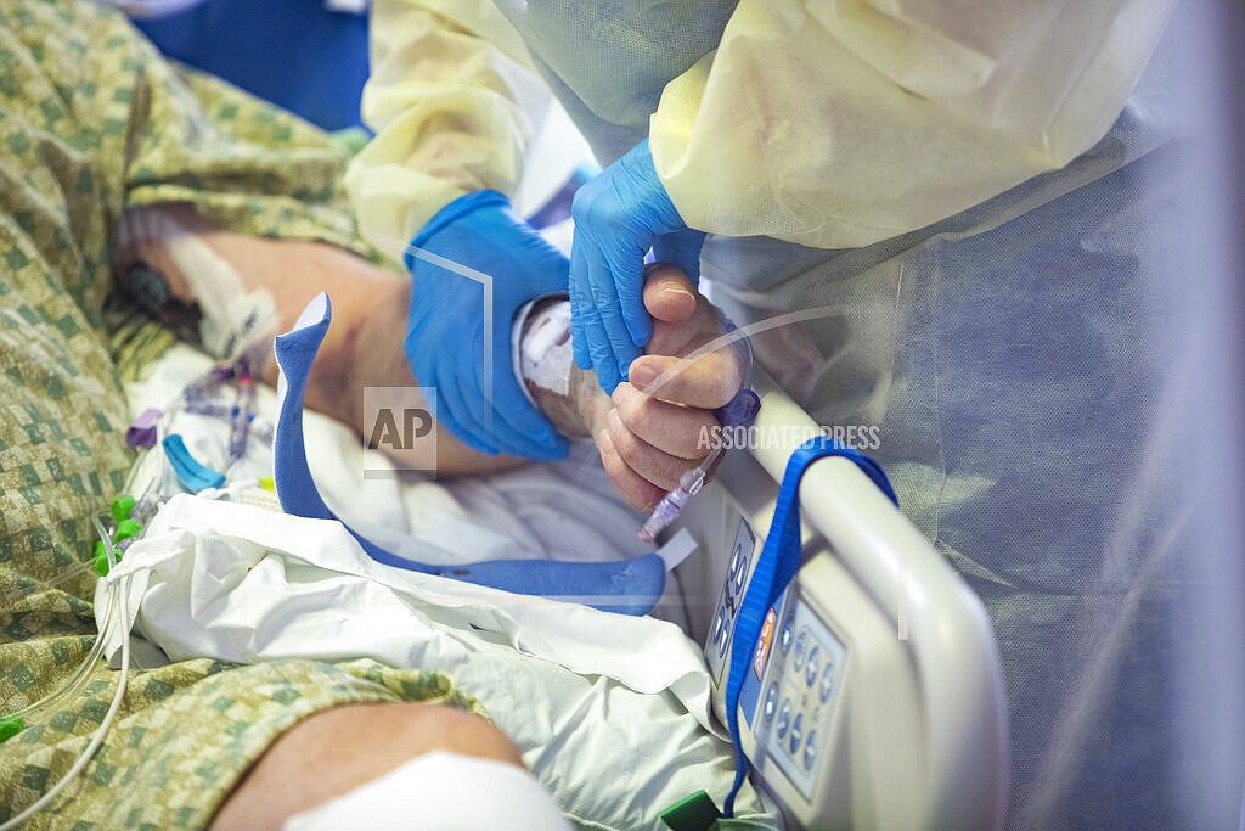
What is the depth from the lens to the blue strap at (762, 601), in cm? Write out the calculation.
Edges: (896, 494), (723, 817)
Actual size across the view ≈ 22.0 cm
Size in pixels = √((896 − 723)² + (817 − 494)²) = 366 px
Focal length ≈ 3320 px
Depth = focal length × actual size ÷ size in pixels = 3320 × 22.0 ÷ 366 = 199.6 cm
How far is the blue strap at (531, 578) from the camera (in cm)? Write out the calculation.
Edges: (277, 336), (638, 616)
Actual size across the view ≈ 29.8 cm
Size in pixels = √((638 − 277)² + (616 − 336)²) = 457 px
Depth = focal length × actual size ÷ size in pixels = 3320 × 29.8 ÷ 457 = 216.5 cm
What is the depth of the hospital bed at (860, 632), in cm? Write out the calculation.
Edges: (751, 429), (998, 830)
Actual size across the view ≈ 27.6 cm
Size in pixels = √((998 − 751)² + (830 − 429)²) = 471 px
Depth = focal length × actual size ÷ size in pixels = 3320 × 27.6 ÷ 471 = 194.5 cm
